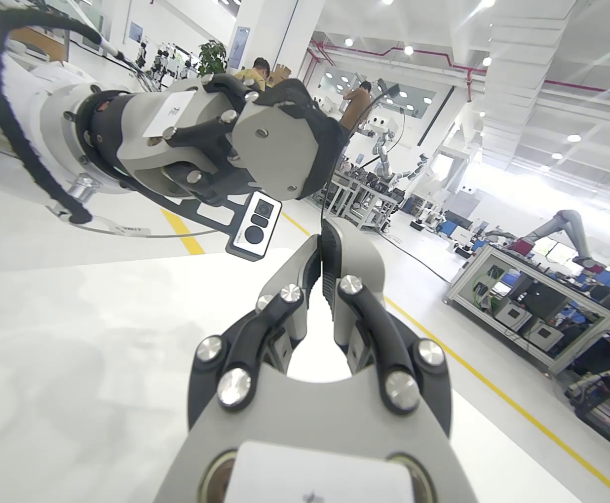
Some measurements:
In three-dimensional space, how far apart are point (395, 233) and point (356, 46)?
563.7 cm
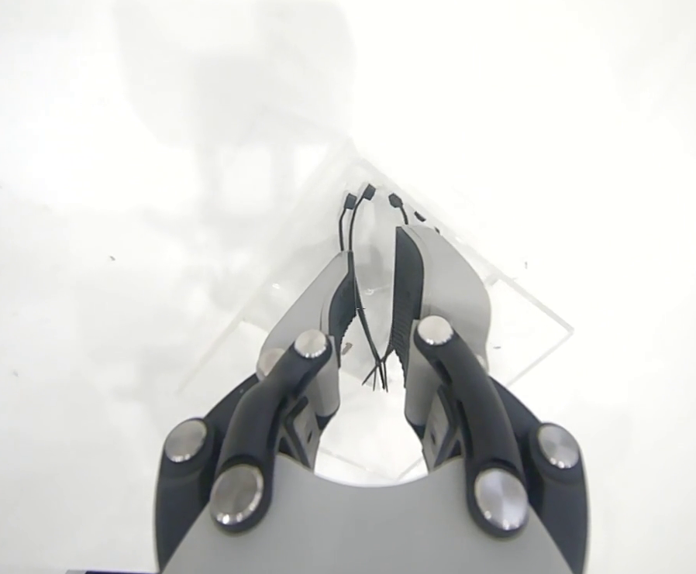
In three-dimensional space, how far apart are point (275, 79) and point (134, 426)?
17.3 cm
